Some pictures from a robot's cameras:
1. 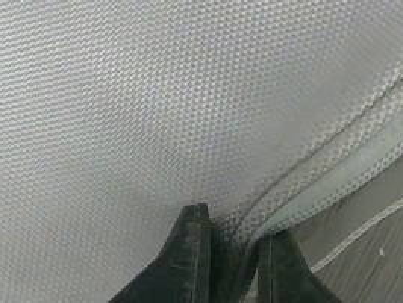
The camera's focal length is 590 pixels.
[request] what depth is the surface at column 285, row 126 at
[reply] 13.0 cm
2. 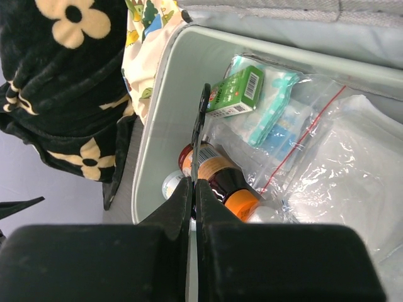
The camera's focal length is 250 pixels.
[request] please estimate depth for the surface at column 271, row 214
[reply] 18.7 cm
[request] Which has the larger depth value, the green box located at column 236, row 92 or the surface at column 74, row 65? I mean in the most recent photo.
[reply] the surface at column 74, row 65
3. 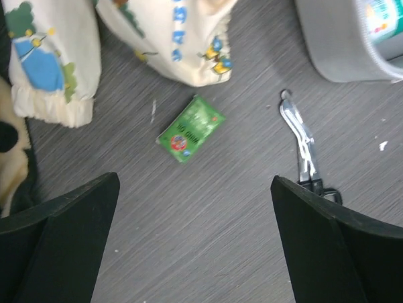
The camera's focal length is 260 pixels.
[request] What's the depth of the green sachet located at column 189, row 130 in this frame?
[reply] 24.5 cm
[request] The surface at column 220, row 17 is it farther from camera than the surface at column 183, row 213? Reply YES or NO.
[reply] NO
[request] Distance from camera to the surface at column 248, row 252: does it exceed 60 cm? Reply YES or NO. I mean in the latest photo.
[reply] NO
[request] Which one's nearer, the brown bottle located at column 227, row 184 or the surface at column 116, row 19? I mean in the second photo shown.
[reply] the brown bottle located at column 227, row 184
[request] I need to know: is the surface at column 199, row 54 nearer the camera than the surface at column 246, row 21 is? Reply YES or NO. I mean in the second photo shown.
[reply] NO
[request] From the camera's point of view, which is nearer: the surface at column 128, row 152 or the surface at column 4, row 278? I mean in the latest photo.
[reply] the surface at column 4, row 278
